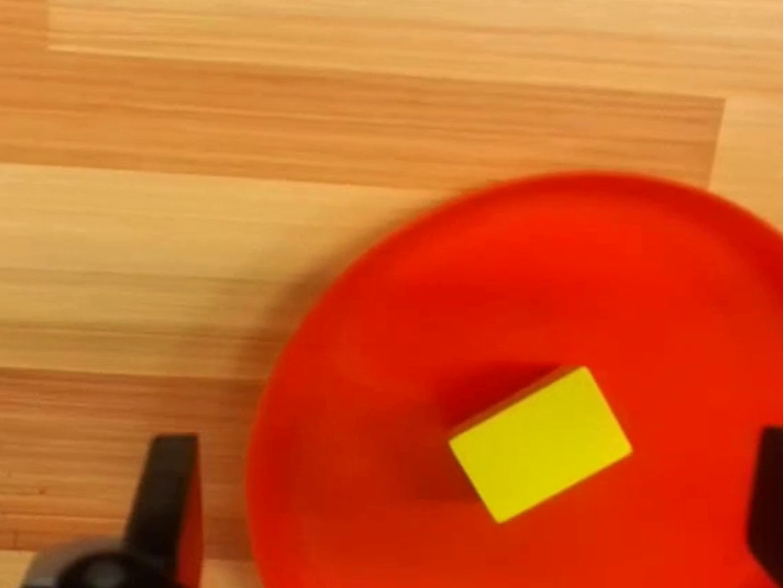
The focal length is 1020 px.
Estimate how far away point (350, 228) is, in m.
0.297
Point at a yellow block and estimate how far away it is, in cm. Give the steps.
Position in the image: (540, 446)
Edges: (470, 483), (610, 406)
Size in the image = √((610 − 470)² + (483 − 406)²) = 160 px
Physical size ≈ 4.6 cm
Depth = focal length × physical size / size in the image = 1020 × 4.6 / 160 = 29.3 cm
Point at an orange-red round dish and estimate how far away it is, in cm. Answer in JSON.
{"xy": [671, 284], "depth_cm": 30.1}
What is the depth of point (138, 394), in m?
0.310
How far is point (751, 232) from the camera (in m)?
0.282
